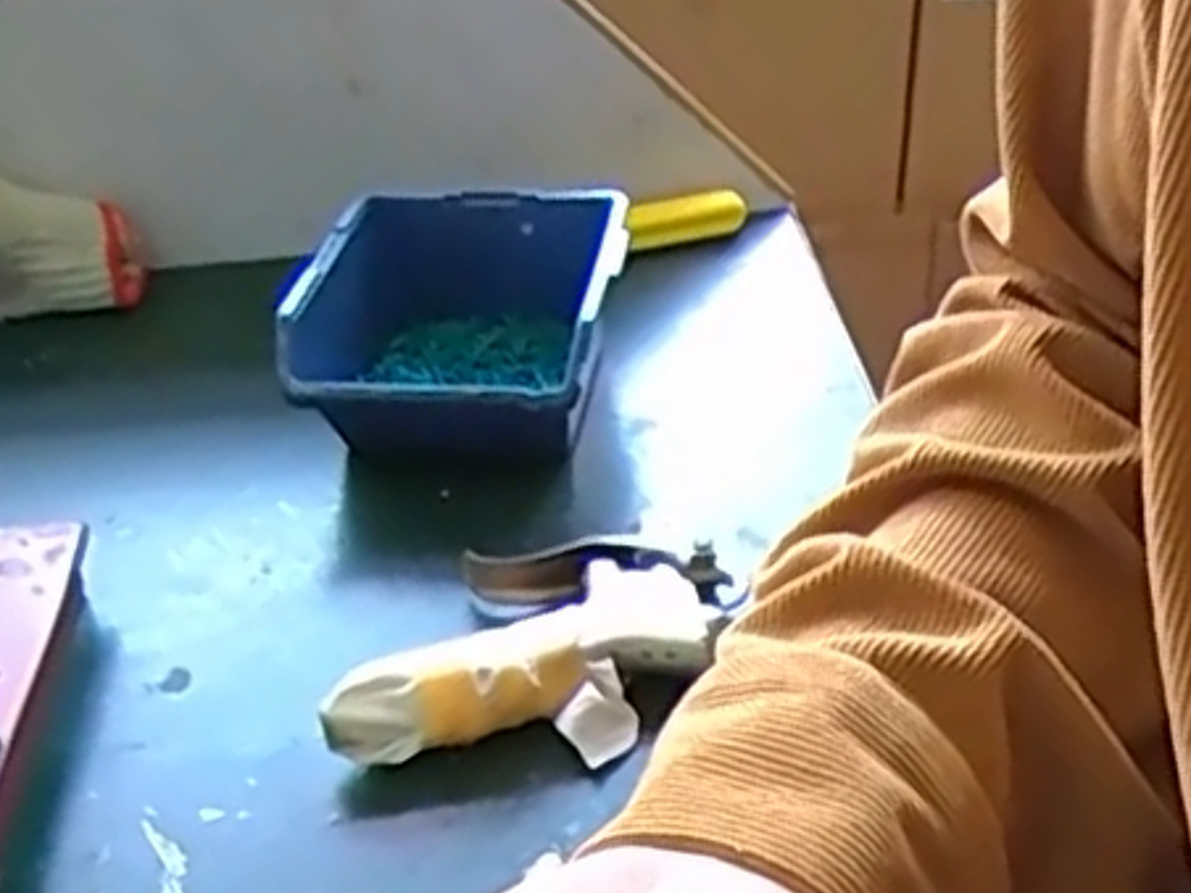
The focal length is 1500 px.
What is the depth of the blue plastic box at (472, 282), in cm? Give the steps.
Edge pixels: (275, 326), (599, 326)
True span ≈ 12.4 cm
Span in the image = 599 − 275 = 324 px
Depth = focal length × true span / span in the image = 1500 × 12.4 / 324 = 57.4 cm
